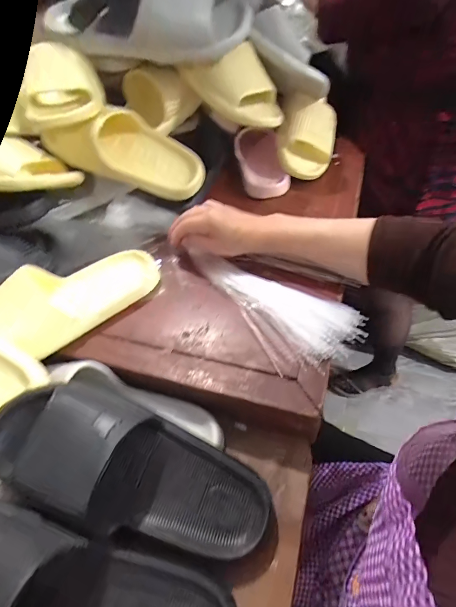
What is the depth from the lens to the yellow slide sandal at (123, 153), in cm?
49.2
